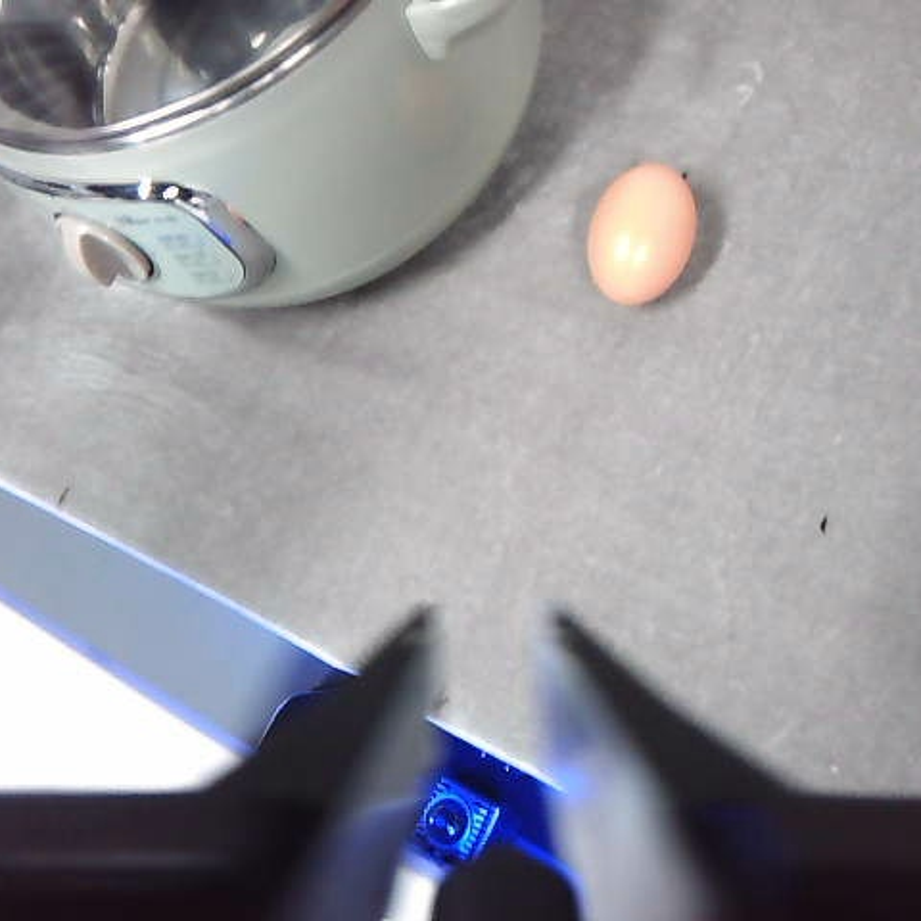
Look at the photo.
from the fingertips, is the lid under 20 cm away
no
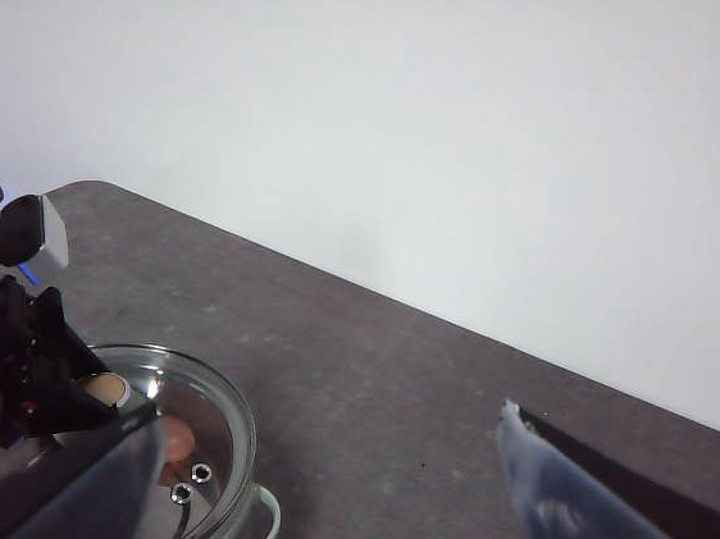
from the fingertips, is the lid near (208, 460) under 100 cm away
yes
